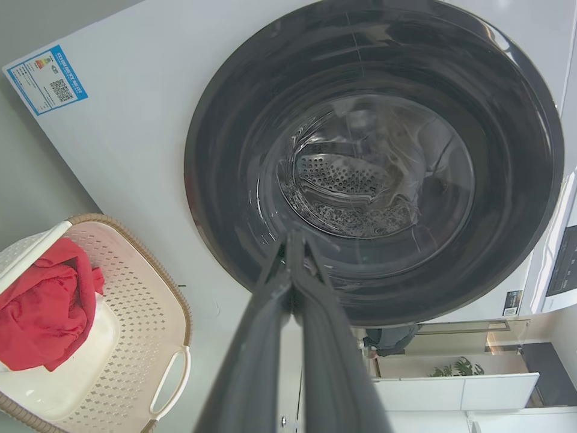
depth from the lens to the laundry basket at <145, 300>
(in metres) about 0.484 metres
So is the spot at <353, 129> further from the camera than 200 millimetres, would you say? yes
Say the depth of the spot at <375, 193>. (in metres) about 0.451 metres
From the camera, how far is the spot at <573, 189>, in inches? about 15.0 inches
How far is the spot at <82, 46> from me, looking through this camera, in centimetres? about 36.4 centimetres
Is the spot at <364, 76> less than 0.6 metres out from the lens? yes
